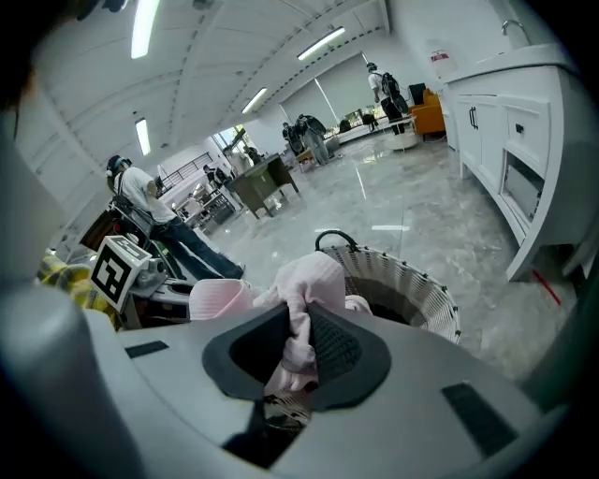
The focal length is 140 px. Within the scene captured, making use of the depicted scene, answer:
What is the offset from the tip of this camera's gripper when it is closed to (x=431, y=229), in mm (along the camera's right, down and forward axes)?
(775, -85, 541)

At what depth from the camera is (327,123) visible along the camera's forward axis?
4.277 metres

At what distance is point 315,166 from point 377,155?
73.52 inches

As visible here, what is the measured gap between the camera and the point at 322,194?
6.038 ft

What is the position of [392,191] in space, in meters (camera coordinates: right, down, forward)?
(0.826, -0.392, 1.103)

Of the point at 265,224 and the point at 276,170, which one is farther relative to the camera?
the point at 276,170

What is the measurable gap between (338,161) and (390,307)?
10.168 feet

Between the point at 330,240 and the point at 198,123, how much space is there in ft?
16.180

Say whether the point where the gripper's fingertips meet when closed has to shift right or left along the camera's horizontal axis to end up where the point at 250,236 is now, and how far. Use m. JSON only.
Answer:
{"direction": "left", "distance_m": 0.727}

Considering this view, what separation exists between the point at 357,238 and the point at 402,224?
0.313m

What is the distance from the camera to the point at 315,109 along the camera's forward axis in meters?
4.049

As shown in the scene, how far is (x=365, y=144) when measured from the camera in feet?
9.769

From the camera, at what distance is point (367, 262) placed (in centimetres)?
33.7

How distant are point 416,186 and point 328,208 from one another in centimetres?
84.7

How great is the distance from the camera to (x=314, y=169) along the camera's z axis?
329.1 cm

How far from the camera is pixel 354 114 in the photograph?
3.717 meters

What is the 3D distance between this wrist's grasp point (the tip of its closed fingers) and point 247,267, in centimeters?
144.2

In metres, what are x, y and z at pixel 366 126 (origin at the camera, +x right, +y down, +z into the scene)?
(2.110, -3.446, 3.601)

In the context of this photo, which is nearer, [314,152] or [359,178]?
[359,178]

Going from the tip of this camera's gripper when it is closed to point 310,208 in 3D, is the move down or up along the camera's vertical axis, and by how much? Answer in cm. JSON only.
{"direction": "up", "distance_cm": 38.1}

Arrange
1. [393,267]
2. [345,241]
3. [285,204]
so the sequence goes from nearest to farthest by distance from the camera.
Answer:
[393,267] < [345,241] < [285,204]

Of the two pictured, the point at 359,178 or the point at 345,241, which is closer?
the point at 345,241

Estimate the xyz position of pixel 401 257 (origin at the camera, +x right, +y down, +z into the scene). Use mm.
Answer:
(537, 120, 655)

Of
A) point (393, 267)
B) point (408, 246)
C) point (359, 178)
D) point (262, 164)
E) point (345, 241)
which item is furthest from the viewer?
point (262, 164)

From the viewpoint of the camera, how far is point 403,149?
5.298 ft

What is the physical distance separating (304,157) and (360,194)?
282.8 centimetres

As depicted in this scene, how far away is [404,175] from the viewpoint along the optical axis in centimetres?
118.4
